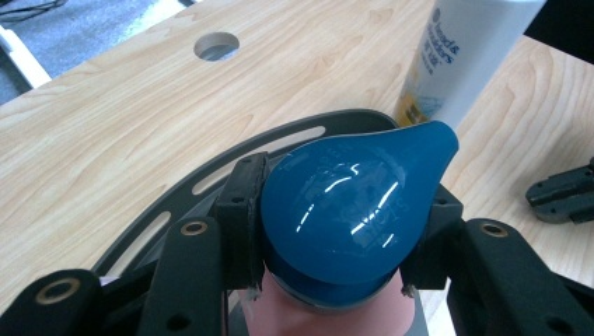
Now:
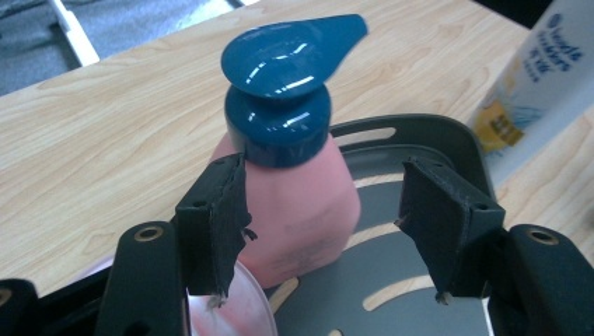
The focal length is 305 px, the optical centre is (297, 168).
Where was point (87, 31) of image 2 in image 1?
[32, 49]
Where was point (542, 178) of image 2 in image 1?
[471, 153]
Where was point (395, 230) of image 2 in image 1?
hidden
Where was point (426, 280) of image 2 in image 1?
hidden
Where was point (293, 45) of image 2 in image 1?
moved
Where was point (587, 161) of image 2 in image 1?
[510, 131]
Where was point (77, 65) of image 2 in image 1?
[26, 87]
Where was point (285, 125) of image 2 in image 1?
moved
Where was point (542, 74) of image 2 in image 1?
[434, 66]
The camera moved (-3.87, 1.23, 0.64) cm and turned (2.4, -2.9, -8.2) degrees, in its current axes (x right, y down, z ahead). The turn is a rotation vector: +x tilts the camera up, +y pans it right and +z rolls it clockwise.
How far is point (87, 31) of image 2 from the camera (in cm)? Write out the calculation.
Match in image 1: (32, 49)
Lens distortion: small
Without the rotation = (32, 49) rotated by (-2.4, 2.9, 8.2) degrees = (79, 35)
Parallax in x = 79 - 87 = -8 px, too small to triangulate
Depth: about 134.1 cm
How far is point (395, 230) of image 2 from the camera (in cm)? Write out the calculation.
Match in image 1: hidden, so can't triangulate
Depth: about 21.5 cm
